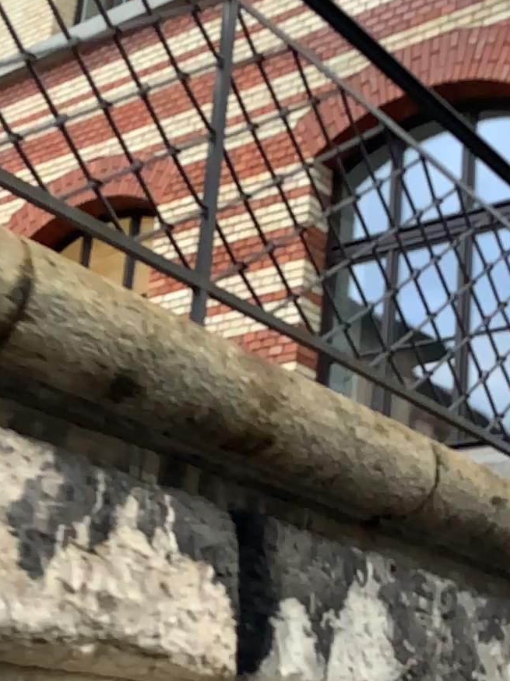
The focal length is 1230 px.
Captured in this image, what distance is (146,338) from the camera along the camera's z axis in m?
1.96

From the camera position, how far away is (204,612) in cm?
210

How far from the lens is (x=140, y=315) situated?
6.48 feet

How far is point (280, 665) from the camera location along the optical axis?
226cm

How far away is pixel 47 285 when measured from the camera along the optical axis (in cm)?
181

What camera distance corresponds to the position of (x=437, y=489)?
2.59 meters

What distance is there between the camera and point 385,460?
243cm

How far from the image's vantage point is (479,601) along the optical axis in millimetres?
2879
